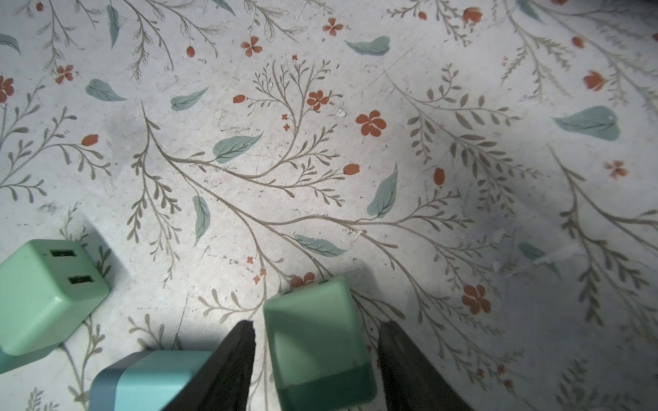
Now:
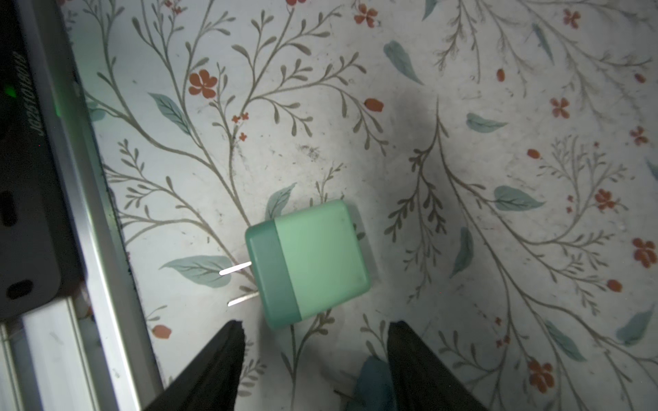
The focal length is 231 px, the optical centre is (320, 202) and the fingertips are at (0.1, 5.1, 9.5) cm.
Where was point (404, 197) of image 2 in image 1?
[136, 200]
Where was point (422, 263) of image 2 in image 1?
[166, 247]
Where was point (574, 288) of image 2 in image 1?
[313, 193]
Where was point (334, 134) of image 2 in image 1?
[64, 182]
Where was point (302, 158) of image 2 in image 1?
[43, 216]
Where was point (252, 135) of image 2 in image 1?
out of view
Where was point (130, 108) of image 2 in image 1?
out of view
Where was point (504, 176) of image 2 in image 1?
[219, 132]
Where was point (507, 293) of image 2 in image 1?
[251, 231]
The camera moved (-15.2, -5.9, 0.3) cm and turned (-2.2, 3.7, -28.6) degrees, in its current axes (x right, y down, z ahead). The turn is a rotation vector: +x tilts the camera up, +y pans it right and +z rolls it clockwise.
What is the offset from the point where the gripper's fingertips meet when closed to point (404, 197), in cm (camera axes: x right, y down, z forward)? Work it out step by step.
Match in image 1: (136, 200)
Lens distortion: small
With the camera's turn undone = (136, 200) rotated by (2.2, -3.7, 28.6) degrees = (137, 94)
Parallax in x = 137 - 404 = -267 px
Pixels from centre = 137 - 320 = -183 px
Depth = (focal length * move right - pixels from centre * move ahead) / parallax = (231 * (-15.2) - (-183) * 0.3) / (-267) = (-3511.2 - (-54.9)) / (-267) = -3456.3 / (-267) = 12.9 cm
Right of the camera = (x - centre x) * depth / focal length = (404 - 320) * 12.9 / 231 = 4.7 cm
Down from the camera = (y - centre y) * depth / focal length = (197 - 202) * 12.9 / 231 = -0.3 cm
Offset = (right, down, depth) - fingertips = (4.7, -0.3, 12.9) - (0.1, 5.1, 9.5) = (4.6, -5.4, 3.4) cm
If I closed now, would that point be between the fingertips? no
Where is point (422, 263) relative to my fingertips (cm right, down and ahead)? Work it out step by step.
Match in image 1: (166, 247)
Lens distortion: small
With the camera's turn undone = (166, 247) rotated by (2.2, -3.7, 28.6) degrees = (143, 154)
Parallax in x = 143 - 422 = -279 px
Pixels from centre = 143 - 320 = -177 px
Depth = (focal length * move right - pixels from centre * move ahead) / parallax = (231 * (-15.2) - (-177) * 0.3) / (-279) = (-3511.2 - (-53.1)) / (-279) = -3458.1 / (-279) = 12.4 cm
Right of the camera ≈ 5.5 cm
Down from the camera ≈ 3.1 cm
Offset = (right, down, depth) - fingertips = (5.5, 3.1, 12.4) - (0.1, 5.1, 9.5) = (5.4, -2.0, 2.9) cm
If I closed now, would that point be between the fingertips? no
